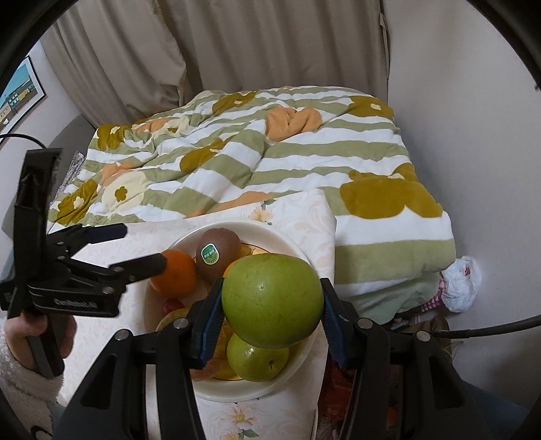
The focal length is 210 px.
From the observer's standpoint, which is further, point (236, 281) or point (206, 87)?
point (206, 87)

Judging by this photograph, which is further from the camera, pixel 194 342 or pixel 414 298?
pixel 414 298

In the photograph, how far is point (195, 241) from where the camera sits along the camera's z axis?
0.808 feet

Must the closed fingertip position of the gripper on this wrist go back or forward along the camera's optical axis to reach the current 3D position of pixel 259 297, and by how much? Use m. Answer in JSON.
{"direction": "back", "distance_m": 0.046}

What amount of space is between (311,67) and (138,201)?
3.692ft

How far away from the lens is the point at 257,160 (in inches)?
24.55

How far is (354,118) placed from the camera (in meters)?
0.65

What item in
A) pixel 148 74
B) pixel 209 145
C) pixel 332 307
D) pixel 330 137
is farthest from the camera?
pixel 148 74

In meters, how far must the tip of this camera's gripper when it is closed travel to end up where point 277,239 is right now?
0.10

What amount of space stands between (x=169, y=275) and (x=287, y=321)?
0.16 m

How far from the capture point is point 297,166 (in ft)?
1.92

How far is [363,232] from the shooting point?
0.36 metres

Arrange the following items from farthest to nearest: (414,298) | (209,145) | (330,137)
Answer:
(209,145) > (330,137) > (414,298)

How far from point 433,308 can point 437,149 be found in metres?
0.57

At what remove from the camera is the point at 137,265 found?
0.431 feet

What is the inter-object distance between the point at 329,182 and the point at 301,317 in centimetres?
41.6

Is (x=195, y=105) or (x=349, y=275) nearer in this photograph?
(x=349, y=275)

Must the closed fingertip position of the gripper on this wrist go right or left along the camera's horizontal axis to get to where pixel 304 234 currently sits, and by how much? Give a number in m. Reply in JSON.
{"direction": "right", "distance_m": 0.038}

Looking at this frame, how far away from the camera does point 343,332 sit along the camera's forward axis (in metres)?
0.07

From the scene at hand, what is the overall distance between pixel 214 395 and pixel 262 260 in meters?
0.16

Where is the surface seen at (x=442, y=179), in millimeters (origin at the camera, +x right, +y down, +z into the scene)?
(604, -184, 530)

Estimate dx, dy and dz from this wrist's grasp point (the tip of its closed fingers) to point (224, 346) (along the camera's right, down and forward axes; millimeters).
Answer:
(-42, 63, 30)

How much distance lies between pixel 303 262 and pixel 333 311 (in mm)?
27

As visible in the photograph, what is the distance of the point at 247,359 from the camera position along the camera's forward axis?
14.3cm

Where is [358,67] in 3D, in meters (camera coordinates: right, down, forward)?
(0.497, -0.937, 0.836)

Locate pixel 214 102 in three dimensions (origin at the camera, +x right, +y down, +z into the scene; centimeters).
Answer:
(-29.8, -67.6, 90.9)

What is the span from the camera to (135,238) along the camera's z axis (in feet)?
1.01
